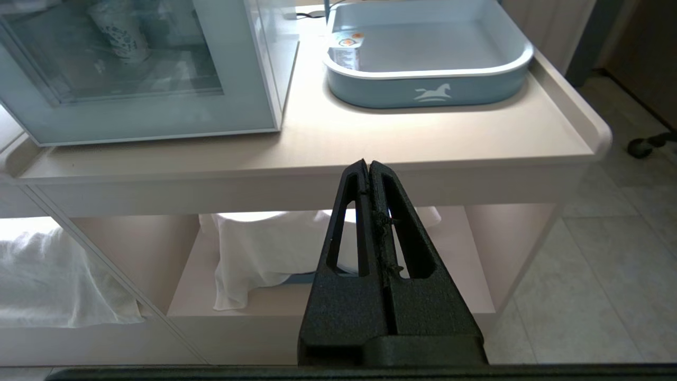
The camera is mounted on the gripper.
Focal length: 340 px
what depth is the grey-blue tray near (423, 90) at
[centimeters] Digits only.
54.5
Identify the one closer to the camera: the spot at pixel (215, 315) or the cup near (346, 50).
cup near (346, 50)
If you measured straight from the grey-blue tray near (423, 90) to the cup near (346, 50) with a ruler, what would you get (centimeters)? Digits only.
16.0
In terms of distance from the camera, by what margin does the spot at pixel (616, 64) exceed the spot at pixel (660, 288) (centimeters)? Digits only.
85.7
